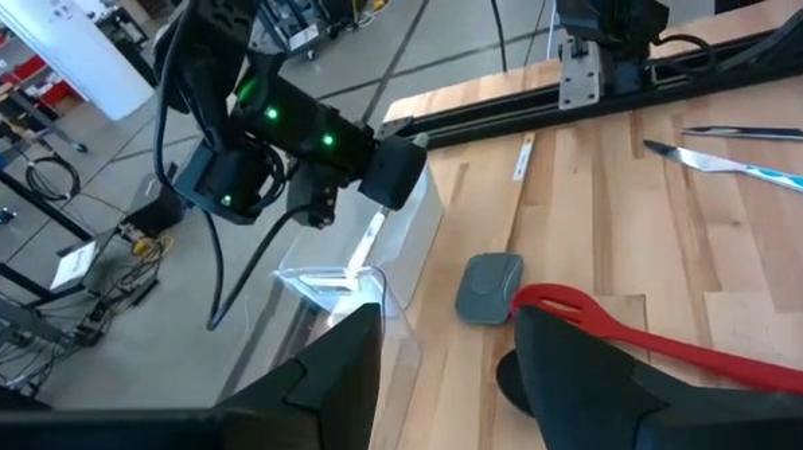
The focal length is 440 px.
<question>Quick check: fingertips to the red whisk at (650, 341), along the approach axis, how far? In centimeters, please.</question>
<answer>20.0 centimeters</answer>
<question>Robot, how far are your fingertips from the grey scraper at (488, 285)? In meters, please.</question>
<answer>0.346 meters</answer>
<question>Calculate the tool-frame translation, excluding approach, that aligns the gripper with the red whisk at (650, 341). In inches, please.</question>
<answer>right 7.0 inches / down 5.2 inches</answer>
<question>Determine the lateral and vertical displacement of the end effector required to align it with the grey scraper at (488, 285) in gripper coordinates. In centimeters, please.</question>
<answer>right 6.9 centimeters / down 13.6 centimeters</answer>
